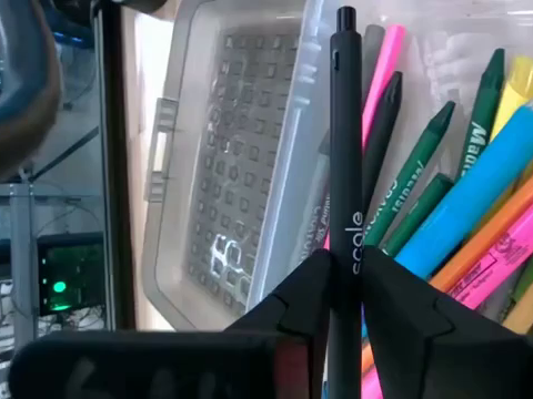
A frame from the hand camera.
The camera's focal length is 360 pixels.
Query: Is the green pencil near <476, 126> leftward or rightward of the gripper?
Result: Relative to the end effector, the green pencil near <476, 126> falls on the right.
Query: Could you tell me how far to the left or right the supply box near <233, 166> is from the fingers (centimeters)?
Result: For the fingers to line up with the supply box near <233, 166>, the hand should shift 6.5 cm to the left.
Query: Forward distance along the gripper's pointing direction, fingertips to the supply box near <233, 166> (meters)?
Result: The supply box near <233, 166> lies ahead of the gripper tips, along the gripper axis, by 0.139 m.
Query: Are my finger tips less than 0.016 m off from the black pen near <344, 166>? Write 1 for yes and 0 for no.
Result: 0
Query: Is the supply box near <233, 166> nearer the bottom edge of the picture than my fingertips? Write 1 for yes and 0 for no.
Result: 0.
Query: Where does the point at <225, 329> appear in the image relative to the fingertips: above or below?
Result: In the image, the point at <225, 329> is below the fingertips.
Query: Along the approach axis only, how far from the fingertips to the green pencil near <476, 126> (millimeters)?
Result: The remaining forward travel before the fingers are even with the green pencil near <476, 126> is 33 mm.
